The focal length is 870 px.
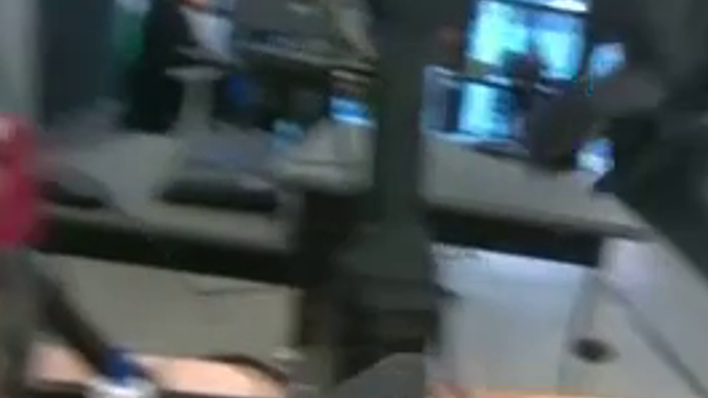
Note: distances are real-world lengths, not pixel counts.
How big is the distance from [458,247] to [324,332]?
0.426 meters

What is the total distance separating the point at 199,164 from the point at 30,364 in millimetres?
715

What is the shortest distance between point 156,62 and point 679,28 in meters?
4.312

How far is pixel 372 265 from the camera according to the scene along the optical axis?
631mm

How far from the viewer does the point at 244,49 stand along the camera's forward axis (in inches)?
158.19

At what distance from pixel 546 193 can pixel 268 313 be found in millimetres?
399

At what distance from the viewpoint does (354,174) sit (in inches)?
41.97

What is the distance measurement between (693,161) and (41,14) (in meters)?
5.142

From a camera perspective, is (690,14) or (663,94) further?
(690,14)

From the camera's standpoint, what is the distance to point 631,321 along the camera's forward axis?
3898mm

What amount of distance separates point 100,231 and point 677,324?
3.442 meters

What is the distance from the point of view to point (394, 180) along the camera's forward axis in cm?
64.4

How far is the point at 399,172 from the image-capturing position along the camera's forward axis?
0.644 m

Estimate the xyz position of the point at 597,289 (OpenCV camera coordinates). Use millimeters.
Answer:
(380, 142, 1312)

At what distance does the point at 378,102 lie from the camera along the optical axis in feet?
2.109

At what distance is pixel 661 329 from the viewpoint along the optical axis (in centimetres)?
380.3

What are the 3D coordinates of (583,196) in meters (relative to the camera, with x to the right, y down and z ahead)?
(0.322, -0.005, 1.185)

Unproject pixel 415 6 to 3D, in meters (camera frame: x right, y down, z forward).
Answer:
(0.046, -0.138, 0.634)

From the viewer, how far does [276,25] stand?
156.18 inches
